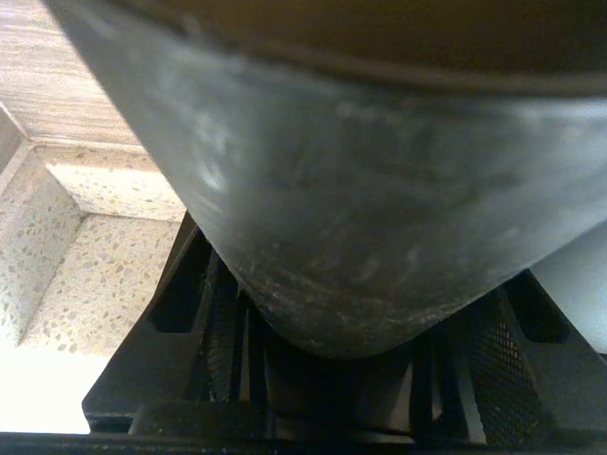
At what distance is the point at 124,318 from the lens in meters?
0.20

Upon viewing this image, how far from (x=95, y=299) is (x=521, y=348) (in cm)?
20.2

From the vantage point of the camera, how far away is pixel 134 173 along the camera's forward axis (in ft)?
0.67

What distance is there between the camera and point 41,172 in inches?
8.02

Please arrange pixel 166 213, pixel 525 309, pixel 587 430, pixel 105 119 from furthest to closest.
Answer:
pixel 166 213 → pixel 105 119 → pixel 525 309 → pixel 587 430

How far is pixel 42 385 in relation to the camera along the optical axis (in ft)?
0.61

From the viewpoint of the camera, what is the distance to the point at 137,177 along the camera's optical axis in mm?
205

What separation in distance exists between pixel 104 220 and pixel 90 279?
0.121 feet

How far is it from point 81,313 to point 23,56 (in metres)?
0.12

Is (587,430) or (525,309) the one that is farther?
(525,309)

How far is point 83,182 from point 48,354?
8.5 cm

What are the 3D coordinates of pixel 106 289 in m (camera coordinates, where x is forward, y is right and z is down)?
(0.211, -0.101, 0.032)

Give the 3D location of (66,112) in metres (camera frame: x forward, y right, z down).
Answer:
(0.190, -0.109, -0.053)

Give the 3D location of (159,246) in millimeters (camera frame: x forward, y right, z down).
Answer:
(224, -78, 10)

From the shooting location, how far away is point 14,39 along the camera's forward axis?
0.528ft

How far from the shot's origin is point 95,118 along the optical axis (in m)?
0.19

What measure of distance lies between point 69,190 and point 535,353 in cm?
22.8

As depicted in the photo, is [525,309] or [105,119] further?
[105,119]

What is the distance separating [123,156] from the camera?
0.20 m

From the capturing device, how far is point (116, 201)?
0.728ft

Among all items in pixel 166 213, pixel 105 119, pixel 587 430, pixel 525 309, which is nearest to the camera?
pixel 587 430

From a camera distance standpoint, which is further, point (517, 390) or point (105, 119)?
point (105, 119)
